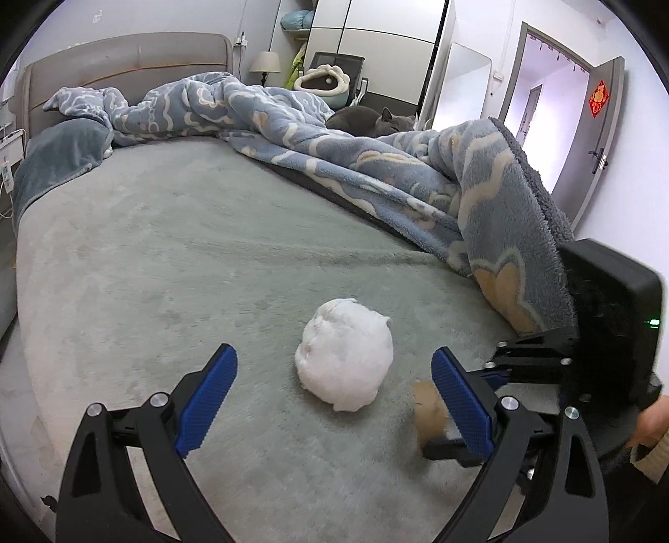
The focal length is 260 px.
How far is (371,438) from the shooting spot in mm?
150

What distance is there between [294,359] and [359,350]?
0.06 meters

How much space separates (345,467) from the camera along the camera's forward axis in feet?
0.43

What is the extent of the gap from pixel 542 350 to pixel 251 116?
65.0cm

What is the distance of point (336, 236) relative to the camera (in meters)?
0.33

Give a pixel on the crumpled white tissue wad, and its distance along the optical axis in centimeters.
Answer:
(344, 353), 15.8 centimeters

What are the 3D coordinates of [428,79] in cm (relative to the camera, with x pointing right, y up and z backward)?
(70.7, 145.0, -138.2)

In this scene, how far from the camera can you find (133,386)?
138 millimetres

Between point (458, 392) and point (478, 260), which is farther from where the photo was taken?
point (478, 260)

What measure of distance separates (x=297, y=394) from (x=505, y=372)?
0.484 feet

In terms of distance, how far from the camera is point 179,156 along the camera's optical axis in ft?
1.64

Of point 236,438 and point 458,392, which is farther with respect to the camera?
point 236,438

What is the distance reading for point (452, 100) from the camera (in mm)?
1699

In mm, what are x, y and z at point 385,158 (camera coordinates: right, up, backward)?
(85, 190, -375)

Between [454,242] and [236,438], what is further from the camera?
[454,242]

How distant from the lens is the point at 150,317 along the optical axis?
0.19m

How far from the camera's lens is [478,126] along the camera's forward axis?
248mm

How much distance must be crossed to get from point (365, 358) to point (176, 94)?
2.833 feet
